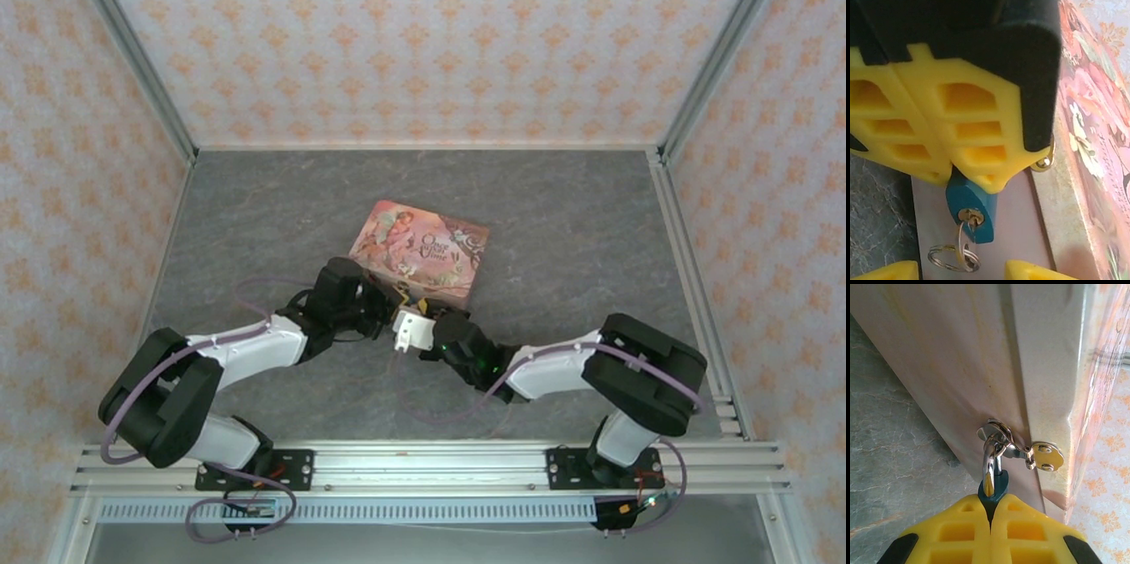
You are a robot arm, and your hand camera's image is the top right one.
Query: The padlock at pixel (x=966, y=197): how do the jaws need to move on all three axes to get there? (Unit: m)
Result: 0.001 right, 0.019 up and 0.011 forward
